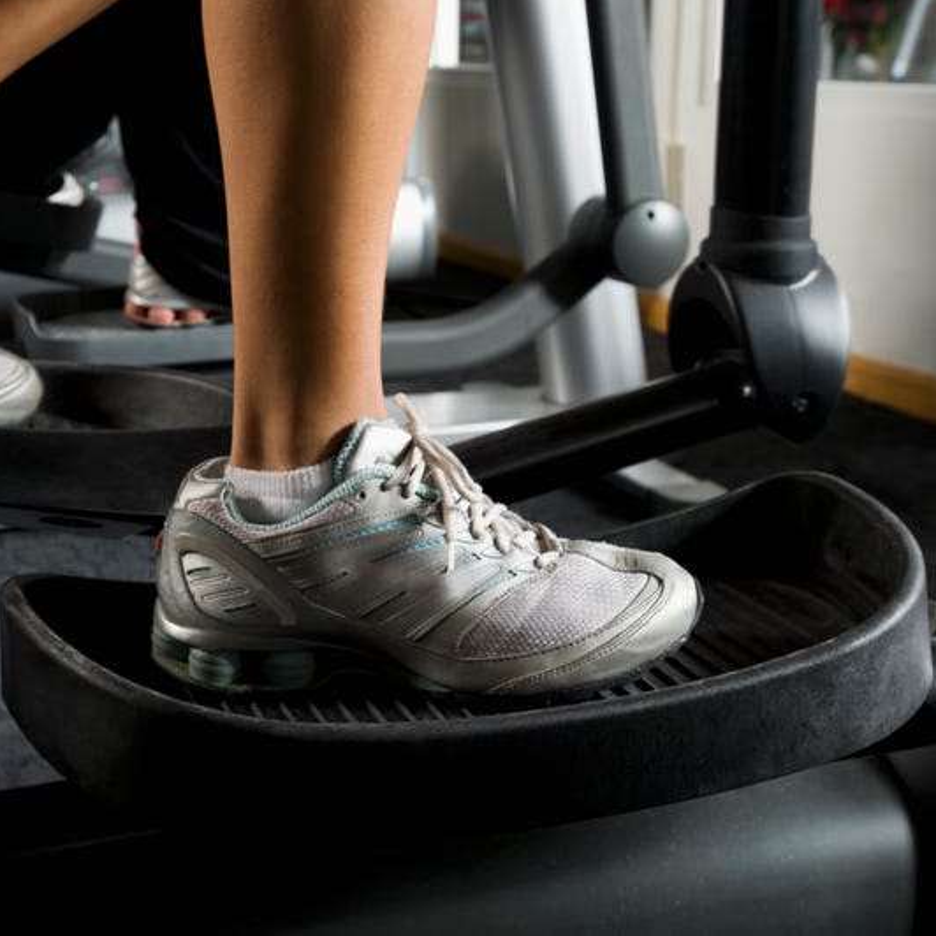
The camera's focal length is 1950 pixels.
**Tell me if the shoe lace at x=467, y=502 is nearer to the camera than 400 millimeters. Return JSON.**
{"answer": false}

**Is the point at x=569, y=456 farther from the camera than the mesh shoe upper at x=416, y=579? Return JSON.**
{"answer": true}

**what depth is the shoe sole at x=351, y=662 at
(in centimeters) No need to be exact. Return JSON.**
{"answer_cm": 88}

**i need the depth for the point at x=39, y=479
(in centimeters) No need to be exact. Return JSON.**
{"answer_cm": 105}

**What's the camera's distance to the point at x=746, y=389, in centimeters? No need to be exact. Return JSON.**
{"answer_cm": 123}

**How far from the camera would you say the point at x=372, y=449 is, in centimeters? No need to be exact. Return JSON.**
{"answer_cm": 87}

